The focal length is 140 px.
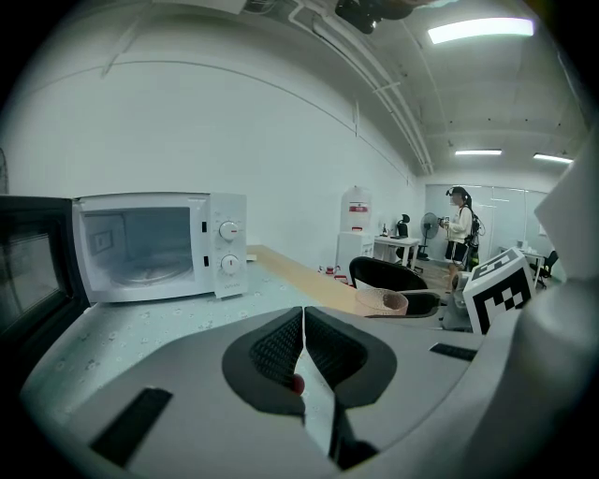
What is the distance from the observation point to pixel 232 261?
0.286 meters

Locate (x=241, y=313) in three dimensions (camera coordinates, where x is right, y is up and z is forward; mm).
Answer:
(-125, -158, 265)

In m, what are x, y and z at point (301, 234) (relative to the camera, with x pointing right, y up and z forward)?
(0.012, 0.042, 1.229)

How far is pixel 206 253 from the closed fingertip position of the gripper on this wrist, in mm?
283

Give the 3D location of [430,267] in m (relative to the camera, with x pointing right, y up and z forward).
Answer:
(3.622, -0.780, 3.070)

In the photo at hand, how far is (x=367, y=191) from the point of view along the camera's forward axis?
137.1cm

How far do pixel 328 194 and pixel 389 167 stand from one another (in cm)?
194.2

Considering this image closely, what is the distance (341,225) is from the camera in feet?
5.060

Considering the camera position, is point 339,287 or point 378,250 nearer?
point 339,287

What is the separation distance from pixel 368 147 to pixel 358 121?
40.3 cm

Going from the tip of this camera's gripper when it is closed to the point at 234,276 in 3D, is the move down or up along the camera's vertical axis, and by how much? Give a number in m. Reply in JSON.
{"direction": "down", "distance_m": 0.033}

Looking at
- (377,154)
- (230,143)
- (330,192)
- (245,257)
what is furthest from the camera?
(377,154)

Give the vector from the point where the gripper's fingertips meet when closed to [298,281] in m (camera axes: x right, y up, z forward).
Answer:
(-0.016, -0.086, 0.346)

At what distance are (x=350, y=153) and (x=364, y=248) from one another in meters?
1.143

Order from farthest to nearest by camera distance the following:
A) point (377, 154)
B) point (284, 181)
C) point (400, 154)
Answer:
point (400, 154)
point (377, 154)
point (284, 181)

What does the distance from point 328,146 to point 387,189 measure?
1646 millimetres

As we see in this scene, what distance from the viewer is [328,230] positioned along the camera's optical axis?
1.427 metres

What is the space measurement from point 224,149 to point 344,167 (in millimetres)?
1250

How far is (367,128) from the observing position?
1718mm

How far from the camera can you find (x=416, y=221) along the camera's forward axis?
406.2 centimetres

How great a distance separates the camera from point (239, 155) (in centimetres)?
82.0

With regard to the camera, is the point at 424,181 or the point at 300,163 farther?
the point at 424,181

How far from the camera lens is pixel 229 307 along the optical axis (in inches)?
11.04

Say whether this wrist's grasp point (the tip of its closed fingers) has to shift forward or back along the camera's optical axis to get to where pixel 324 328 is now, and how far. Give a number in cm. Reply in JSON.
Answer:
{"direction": "back", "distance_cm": 2.9}

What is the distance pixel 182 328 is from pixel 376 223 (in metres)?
2.430

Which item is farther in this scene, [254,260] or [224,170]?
[224,170]

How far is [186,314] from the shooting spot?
0.225m
